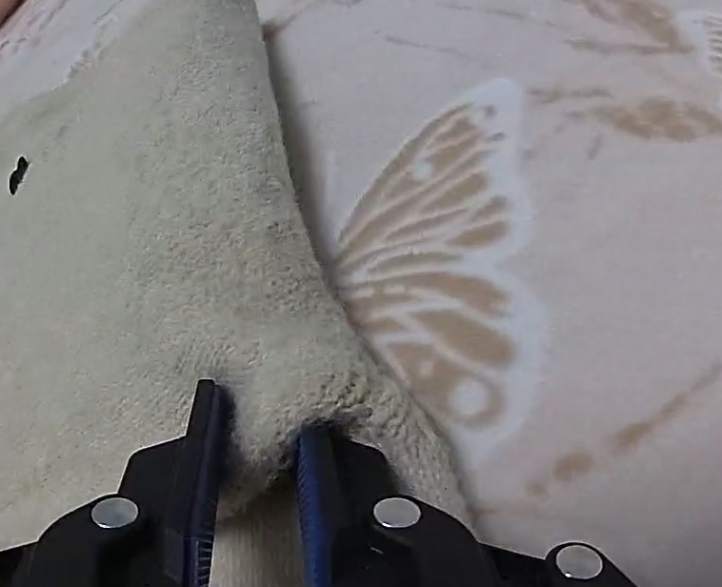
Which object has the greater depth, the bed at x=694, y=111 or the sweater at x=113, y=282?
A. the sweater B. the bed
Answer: A
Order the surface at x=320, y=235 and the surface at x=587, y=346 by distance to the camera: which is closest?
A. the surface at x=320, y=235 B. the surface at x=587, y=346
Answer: B
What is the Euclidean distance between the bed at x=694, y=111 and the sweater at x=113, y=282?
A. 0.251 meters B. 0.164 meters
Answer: B
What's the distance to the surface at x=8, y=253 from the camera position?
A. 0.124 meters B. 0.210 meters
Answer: B
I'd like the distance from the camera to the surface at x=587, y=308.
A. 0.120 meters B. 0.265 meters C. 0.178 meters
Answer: A
